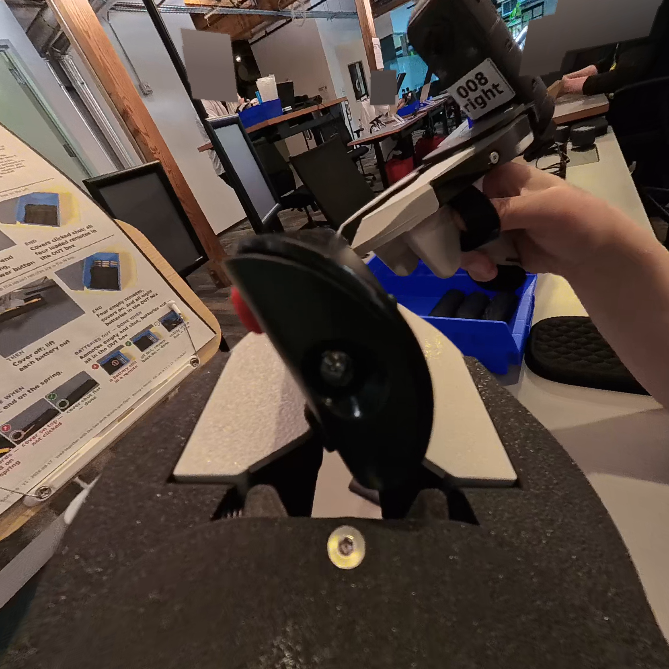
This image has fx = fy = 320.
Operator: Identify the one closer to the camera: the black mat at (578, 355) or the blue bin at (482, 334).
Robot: It looks like the blue bin is nearer.
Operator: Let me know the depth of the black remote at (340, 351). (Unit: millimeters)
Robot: Somewhere near 65 millimeters.
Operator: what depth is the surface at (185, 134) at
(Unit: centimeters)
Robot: 474 centimeters or so.
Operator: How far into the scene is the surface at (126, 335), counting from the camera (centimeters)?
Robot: Approximately 43 centimeters.
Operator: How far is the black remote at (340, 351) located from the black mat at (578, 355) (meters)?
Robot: My estimate is 0.47 meters.
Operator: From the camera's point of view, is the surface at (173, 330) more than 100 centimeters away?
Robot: no
